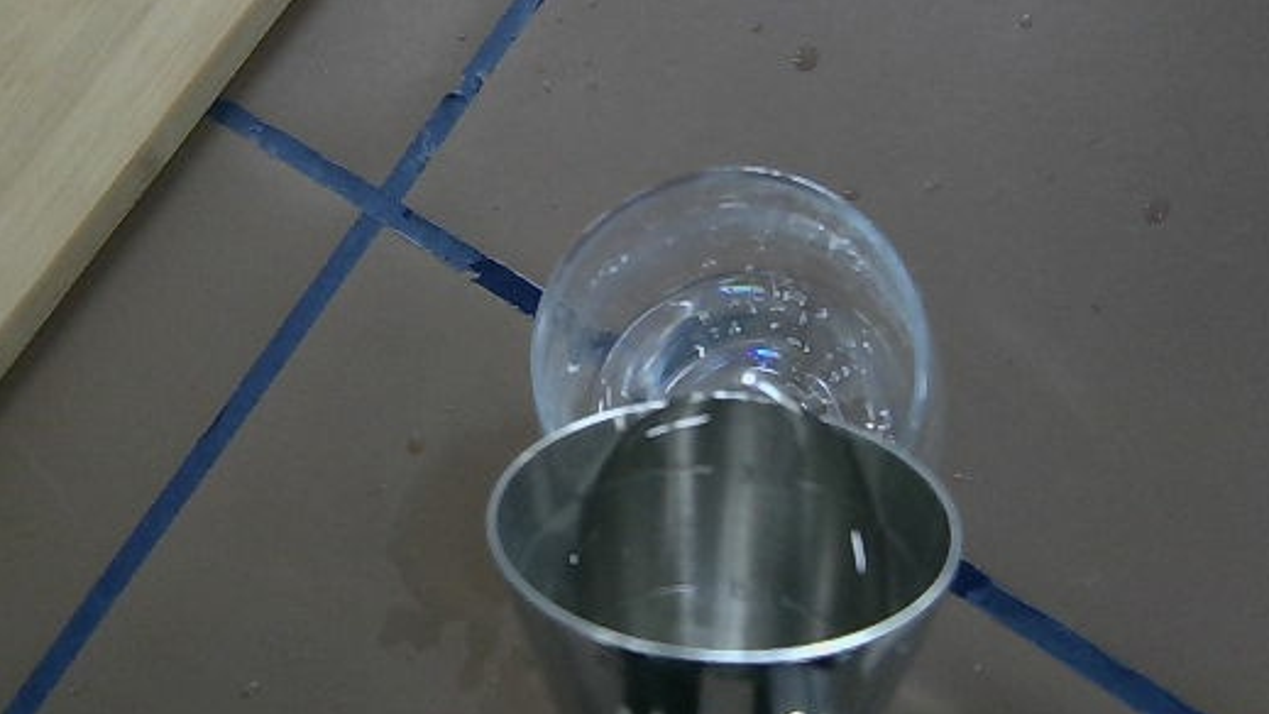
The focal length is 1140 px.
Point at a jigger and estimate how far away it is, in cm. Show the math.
Location: (727, 563)
Edge pixels: (553, 694), (960, 528)
Size in the image = √((960 - 553)² + (694 - 528)²) = 440 px
Physical size ≈ 7.1 cm
Depth = focal length × physical size / size in the image = 1140 × 7.1 / 440 = 18.4 cm
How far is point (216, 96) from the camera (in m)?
0.438
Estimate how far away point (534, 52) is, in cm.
42.3
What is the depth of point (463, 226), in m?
0.408
